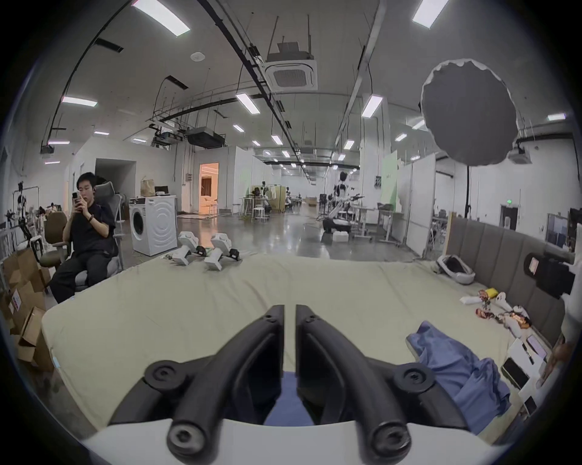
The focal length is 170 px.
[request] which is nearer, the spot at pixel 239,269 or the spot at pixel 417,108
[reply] The spot at pixel 239,269, I think.
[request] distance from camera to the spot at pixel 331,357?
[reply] Somewhere near 6 centimeters.
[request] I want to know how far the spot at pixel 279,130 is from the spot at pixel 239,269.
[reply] Somewhere around 775 centimeters.
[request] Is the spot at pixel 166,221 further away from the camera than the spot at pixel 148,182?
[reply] yes
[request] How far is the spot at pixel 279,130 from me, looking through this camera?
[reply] About 689 centimeters from the camera.
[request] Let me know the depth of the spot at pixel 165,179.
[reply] 586 centimeters, roughly.
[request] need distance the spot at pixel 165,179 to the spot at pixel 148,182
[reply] Somewhere around 554 centimeters.
